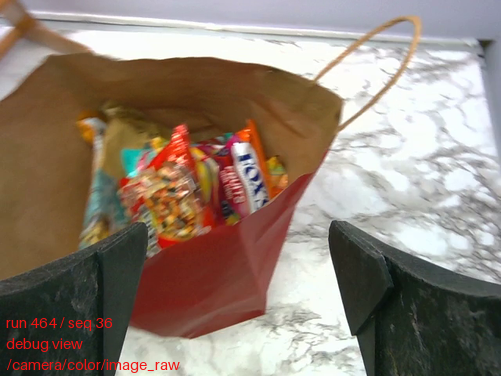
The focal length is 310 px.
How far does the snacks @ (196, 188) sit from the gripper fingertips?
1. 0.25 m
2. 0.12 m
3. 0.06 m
2.

